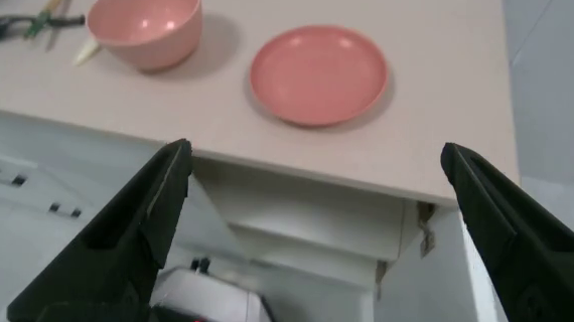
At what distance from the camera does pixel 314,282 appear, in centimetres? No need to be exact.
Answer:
103
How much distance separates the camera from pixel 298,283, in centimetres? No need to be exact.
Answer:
103
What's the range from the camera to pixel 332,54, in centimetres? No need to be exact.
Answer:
46
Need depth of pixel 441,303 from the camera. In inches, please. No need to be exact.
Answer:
16
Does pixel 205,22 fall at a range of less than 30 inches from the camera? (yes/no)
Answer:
yes
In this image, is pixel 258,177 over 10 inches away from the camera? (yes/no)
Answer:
yes
